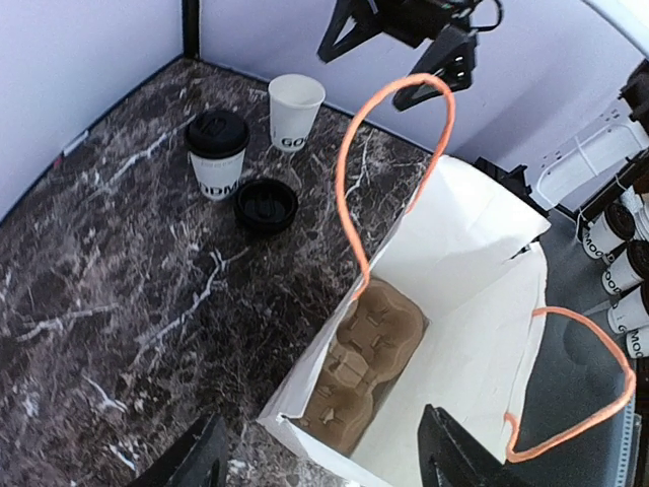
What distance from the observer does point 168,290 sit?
1.394 ft

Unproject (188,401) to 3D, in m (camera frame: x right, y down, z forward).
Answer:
(-0.150, 0.184, 0.363)

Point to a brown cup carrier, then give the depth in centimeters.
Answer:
(370, 365), 38.0 centimeters

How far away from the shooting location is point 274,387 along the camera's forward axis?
391mm

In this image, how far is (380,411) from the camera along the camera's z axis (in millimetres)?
361

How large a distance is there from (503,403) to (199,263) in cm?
39.6

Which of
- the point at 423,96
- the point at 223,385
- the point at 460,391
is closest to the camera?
the point at 460,391

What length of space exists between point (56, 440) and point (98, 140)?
1.611ft

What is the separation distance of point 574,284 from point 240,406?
64.3 cm

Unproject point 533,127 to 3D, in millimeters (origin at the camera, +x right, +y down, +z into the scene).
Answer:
(436, -235, 576)

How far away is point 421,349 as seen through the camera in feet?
1.226

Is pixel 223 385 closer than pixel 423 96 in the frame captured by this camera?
No

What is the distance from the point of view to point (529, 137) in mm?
595

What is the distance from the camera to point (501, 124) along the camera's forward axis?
60.3 centimetres

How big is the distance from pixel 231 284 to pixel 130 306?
140mm

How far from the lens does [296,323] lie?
1.437ft

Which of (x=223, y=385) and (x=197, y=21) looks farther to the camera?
(x=197, y=21)

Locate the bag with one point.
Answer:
(477, 304)

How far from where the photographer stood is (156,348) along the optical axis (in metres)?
0.386
